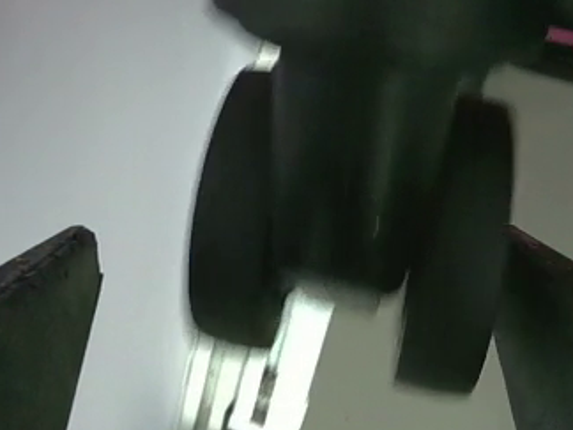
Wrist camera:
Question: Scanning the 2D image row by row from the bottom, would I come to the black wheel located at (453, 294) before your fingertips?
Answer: Yes.

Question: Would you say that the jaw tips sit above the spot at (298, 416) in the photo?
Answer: Yes.

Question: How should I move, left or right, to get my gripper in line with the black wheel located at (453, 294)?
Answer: For the black wheel located at (453, 294), it's right.

